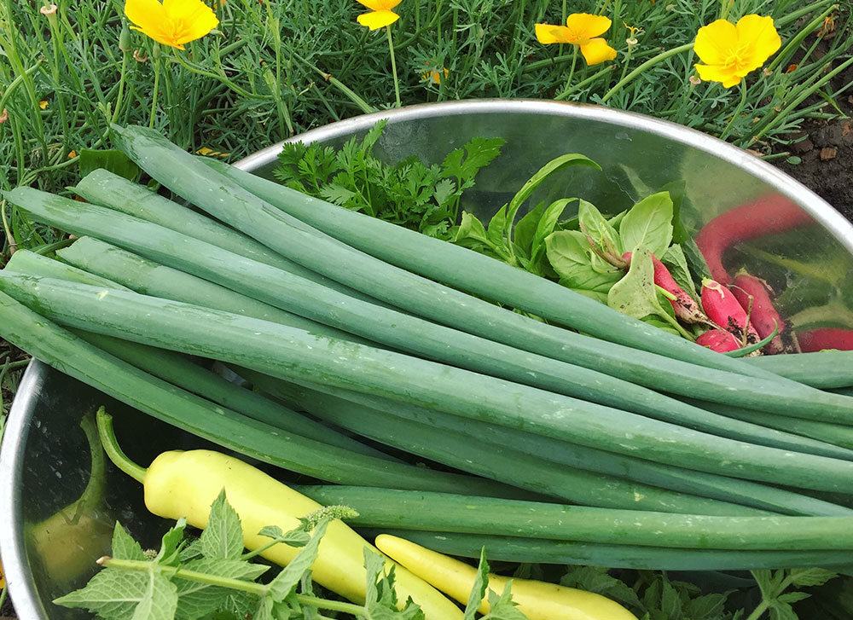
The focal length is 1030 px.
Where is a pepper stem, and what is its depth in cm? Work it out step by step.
Pixel: (115, 448)
Edge pixels: (96, 414), (139, 482)
Apparent size = sqrt((139 - 96)^2 + (482 - 414)^2) = 80 px
Real size ≈ 3.9 cm
Distance = focal length * real size / apparent size = 1030 * 3.9 / 80 = 50.2 cm
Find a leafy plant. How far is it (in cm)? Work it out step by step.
Pixel: (388, 182)
Edge pixels: (274, 171), (470, 187)
Apparent size = sqrt((470 - 274)^2 + (187 - 171)^2) = 197 px
Real size ≈ 10.5 cm
Distance = focal length * real size / apparent size = 1030 * 10.5 / 197 = 54.9 cm
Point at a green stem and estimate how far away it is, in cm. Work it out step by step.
Pixel: (646, 66)
Edge pixels: (601, 97), (691, 41)
Apparent size = sqrt((691 - 601)^2 + (97 - 41)^2) = 106 px
Real size ≈ 5.8 cm
Distance = focal length * real size / apparent size = 1030 * 5.8 / 106 = 56.4 cm
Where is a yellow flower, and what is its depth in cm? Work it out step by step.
Pixel: (734, 48)
Edge pixels: (696, 66), (775, 30)
Apparent size = sqrt((775 - 696)^2 + (66 - 30)^2) = 87 px
Real size ≈ 4.5 cm
Distance = focal length * real size / apparent size = 1030 * 4.5 / 87 = 53.3 cm
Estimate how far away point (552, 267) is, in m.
0.558
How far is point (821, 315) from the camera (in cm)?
54.7
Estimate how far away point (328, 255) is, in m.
0.473
